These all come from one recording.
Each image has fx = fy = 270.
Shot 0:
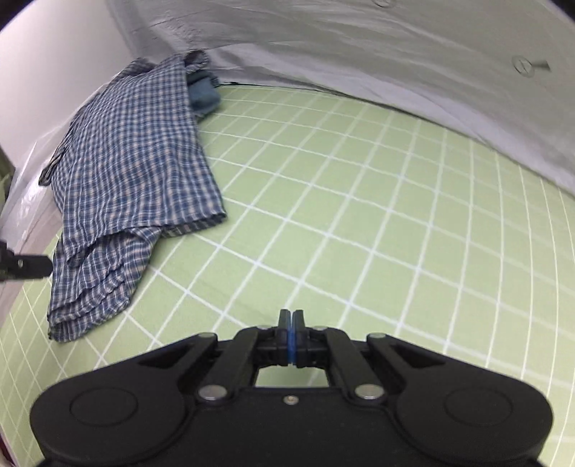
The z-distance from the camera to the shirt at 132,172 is 9.6 inches.
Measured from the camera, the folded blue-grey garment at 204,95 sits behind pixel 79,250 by 4.0 inches.
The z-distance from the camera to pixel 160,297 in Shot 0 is 7.5 inches.
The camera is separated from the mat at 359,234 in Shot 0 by 8.2 inches.
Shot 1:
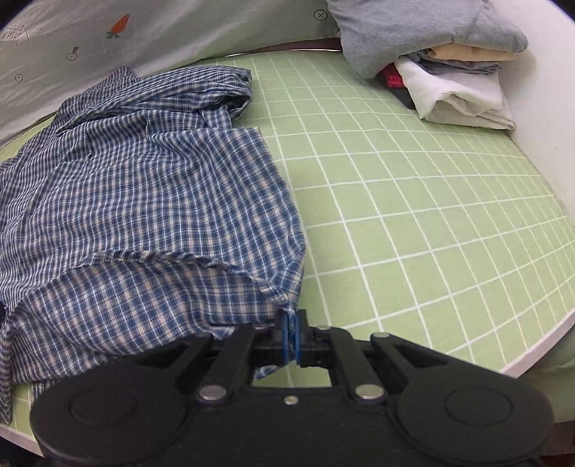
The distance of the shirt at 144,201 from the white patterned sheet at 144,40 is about 17.8 inches.
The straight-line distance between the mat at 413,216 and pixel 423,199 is 1.2 inches.
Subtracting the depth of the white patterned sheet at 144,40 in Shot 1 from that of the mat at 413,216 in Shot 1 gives -4.8 inches.
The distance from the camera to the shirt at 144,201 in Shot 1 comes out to 9.8 inches.
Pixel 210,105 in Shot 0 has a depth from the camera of 12.8 inches.
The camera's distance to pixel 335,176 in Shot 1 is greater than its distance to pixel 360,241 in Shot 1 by 1.7 inches.
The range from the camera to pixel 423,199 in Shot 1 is 10.5 inches.
